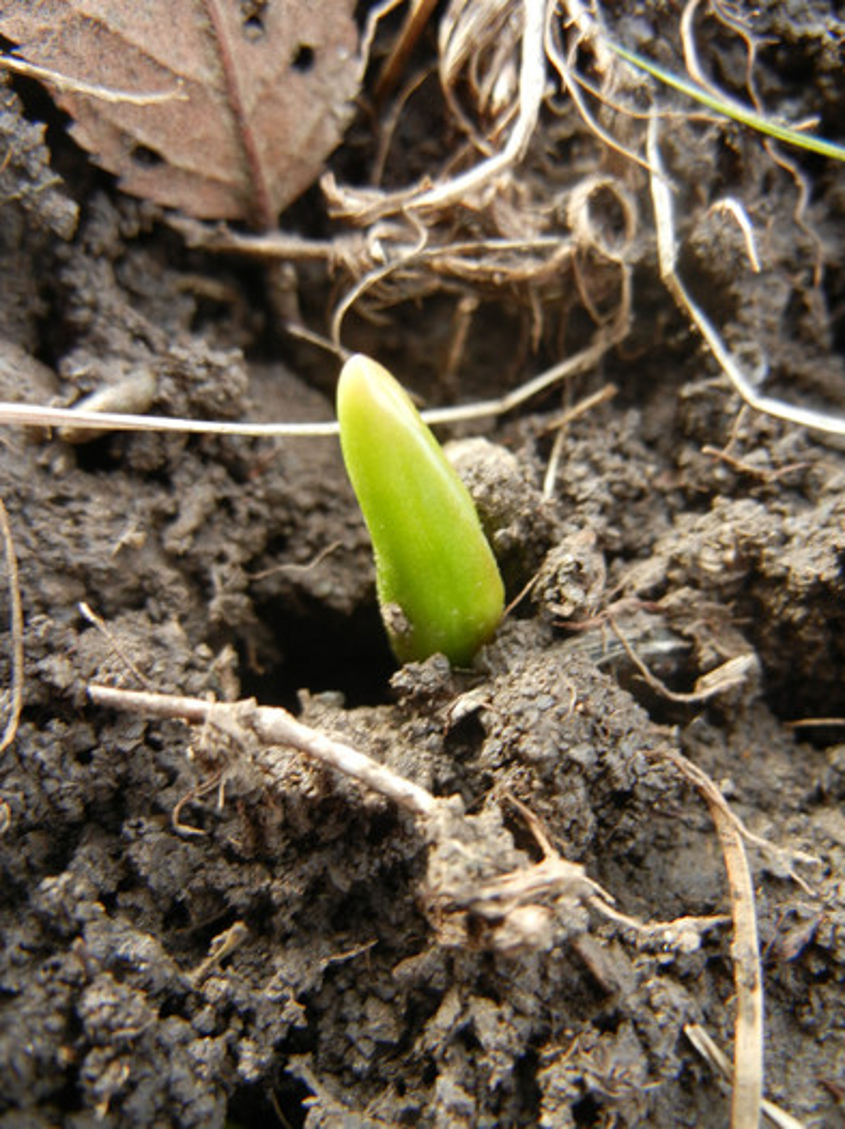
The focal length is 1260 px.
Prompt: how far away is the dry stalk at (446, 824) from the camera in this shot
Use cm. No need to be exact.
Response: Roughly 10 cm.

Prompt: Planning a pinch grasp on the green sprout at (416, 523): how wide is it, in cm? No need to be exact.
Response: I'd estimate 1 cm.

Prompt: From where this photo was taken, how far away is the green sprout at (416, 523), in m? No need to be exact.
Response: Approximately 0.11 m.

